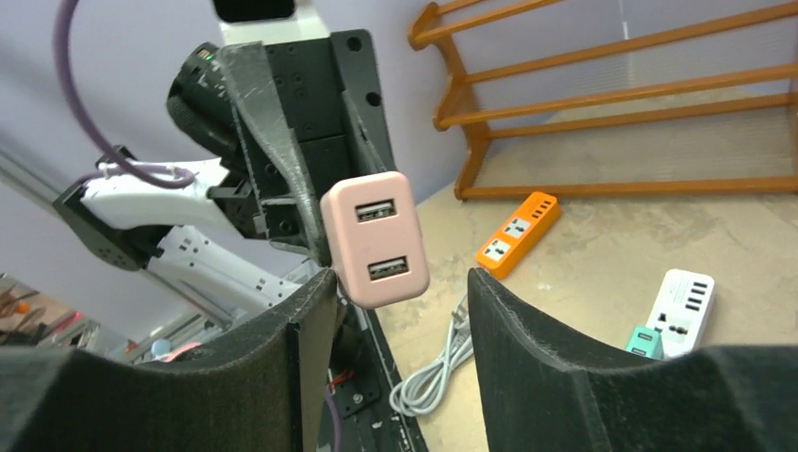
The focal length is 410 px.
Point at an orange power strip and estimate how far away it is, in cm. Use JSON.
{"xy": [500, 254], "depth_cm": 62.5}
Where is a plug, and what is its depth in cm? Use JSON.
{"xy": [370, 216], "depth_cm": 12.6}
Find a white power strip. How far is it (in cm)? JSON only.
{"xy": [685, 297], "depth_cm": 45.9}
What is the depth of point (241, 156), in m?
0.303
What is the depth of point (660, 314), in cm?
46.0
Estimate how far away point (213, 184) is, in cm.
36.1
